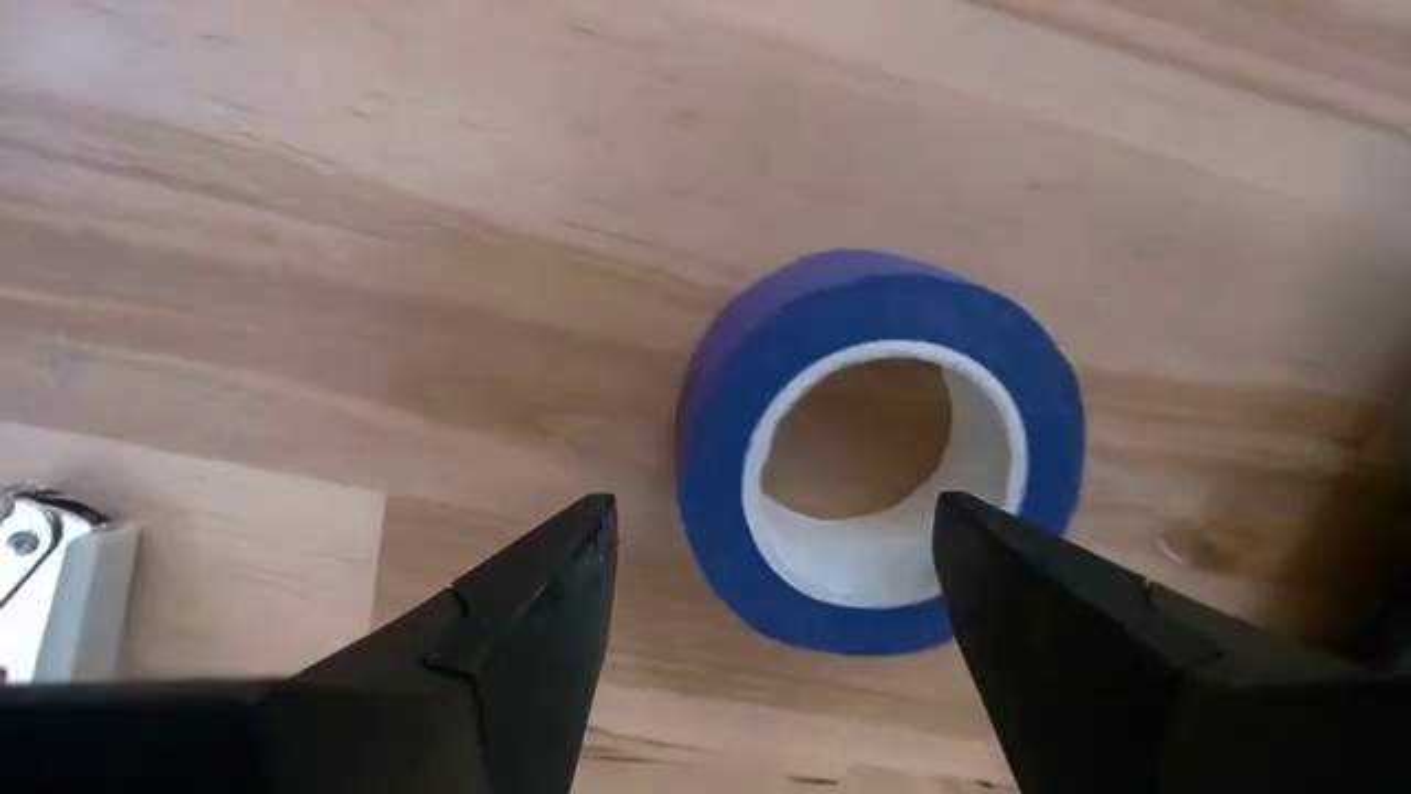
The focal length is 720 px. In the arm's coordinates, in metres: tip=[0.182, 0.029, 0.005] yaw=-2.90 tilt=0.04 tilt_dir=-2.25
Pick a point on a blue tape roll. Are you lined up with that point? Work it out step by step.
Blue tape roll: at (880, 453)
Spot straight below the gripper: (777, 470)
Offset right in the image ≈ 0.018 m
Offset up in the image ≈ 0.003 m
Image right, in the arm's axes = (cos(yaw), sin(yaw)) = (cos(-2.90), sin(-2.90)) = (-0.971, -0.239)
Image up, in the arm's axes = (-sin(yaw), cos(yaw)) = (0.239, -0.971)
Move = offset right · image right + offset up · image up = 0.018 · (-0.971, -0.239) + 0.003 · (0.239, -0.971) = (-0.017, -0.007) m
Target = tip + move = (0.182, 0.029) + (-0.017, -0.007) = (0.165, 0.022) m
Length of the move = √((-0.017)² + (-0.007)²) = 0.018 m
Lined up (within 0.02 m)? 0.018 < 0.02, so yes
